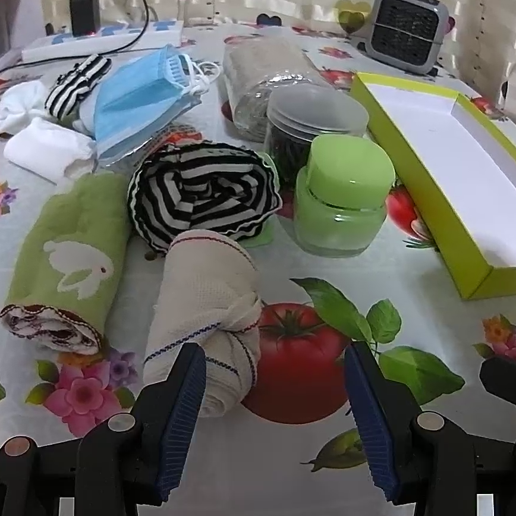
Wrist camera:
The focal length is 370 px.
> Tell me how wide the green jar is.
Somewhere near 0.052 meters.
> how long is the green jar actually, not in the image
It measures roughly 0.073 meters.
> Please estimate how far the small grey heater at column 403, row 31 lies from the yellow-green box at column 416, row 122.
About 0.221 meters apart.
